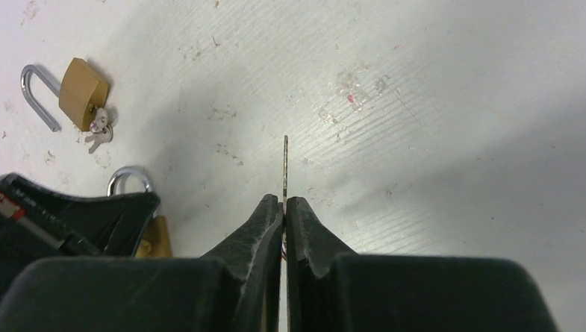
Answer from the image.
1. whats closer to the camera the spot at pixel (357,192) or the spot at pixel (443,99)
The spot at pixel (443,99).
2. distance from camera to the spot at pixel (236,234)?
97 mm.
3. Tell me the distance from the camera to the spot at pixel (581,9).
160 mm.
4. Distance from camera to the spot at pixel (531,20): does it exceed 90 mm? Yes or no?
Yes.
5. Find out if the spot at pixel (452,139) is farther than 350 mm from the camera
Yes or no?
No.
